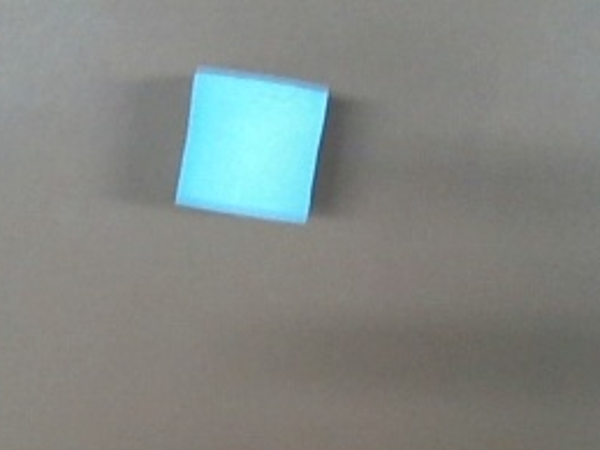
The blue block is approximately 6 cm in width.
